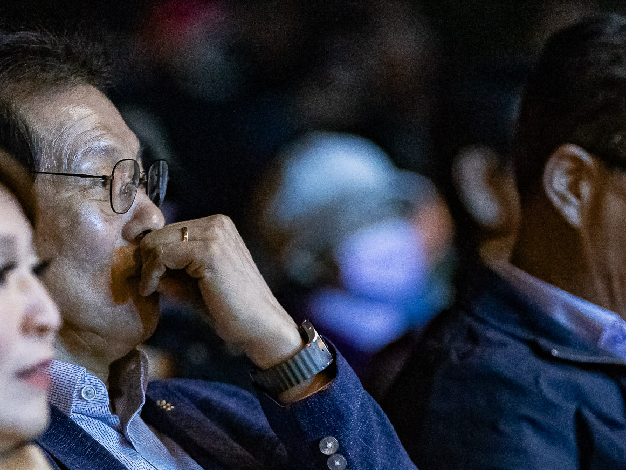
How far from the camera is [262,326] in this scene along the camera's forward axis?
3.30 meters

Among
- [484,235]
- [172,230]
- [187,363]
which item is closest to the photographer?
[172,230]

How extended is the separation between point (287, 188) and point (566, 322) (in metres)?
3.25

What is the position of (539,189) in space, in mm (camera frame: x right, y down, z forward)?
(411, -82, 4656)

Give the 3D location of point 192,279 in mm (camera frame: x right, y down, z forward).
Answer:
(-161, 60, 3425)

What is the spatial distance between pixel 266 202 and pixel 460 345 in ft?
11.1

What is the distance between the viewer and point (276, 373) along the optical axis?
10.9 ft

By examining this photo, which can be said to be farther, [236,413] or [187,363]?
[187,363]

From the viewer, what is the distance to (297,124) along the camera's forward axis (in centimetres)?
1066

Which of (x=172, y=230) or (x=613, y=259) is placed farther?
(x=613, y=259)

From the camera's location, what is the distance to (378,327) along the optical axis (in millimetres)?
6612

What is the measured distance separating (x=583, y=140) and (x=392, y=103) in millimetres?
6749

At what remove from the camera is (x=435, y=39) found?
570 inches

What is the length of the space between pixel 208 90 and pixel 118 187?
7540 mm

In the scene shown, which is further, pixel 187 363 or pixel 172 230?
pixel 187 363

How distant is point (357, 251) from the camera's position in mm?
6871

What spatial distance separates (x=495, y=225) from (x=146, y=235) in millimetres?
3157

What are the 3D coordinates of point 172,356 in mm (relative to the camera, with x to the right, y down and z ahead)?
(-290, 251, 5291)

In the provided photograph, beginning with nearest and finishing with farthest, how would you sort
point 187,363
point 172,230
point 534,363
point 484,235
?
1. point 172,230
2. point 534,363
3. point 187,363
4. point 484,235

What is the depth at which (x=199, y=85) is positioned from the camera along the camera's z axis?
10.9m

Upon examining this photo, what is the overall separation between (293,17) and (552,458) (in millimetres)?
8595

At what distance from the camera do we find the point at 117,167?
3402 millimetres

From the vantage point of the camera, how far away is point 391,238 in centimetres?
706
